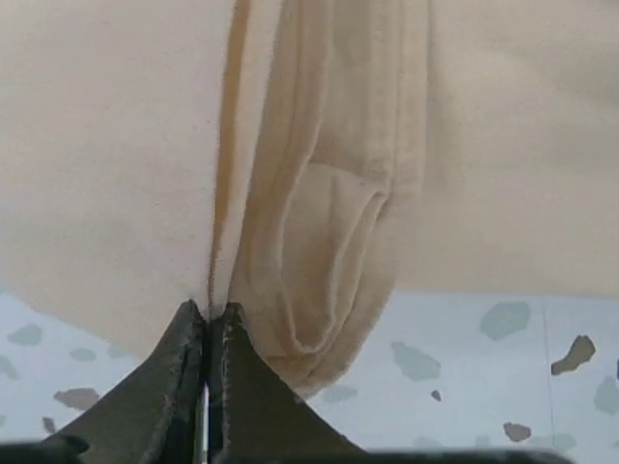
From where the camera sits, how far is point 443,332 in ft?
0.807

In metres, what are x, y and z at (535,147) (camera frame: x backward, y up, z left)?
(-0.208, 0.027, -0.072)

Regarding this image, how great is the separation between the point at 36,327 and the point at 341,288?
13.6 cm

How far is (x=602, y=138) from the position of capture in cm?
20.7

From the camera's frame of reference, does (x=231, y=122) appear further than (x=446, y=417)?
No

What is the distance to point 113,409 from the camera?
0.275 feet

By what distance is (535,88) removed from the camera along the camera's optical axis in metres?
0.200

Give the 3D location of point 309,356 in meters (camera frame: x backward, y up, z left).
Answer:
(-0.213, -0.041, 0.000)

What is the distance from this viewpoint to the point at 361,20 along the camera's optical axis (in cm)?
19.5

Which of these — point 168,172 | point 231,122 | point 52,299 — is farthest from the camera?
point 52,299

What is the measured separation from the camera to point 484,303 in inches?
9.48

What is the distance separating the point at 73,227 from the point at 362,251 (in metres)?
0.107

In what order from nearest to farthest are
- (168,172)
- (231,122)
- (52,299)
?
(231,122) < (168,172) < (52,299)

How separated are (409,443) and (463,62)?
154mm

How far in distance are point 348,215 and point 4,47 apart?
134 mm

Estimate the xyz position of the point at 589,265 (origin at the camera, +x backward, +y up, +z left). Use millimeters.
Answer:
(-226, -11, -95)

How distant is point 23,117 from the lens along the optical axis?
0.218 meters

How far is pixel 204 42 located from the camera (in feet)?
0.655

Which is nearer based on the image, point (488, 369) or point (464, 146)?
point (464, 146)

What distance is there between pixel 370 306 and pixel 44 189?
0.125m

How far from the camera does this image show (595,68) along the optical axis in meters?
0.198
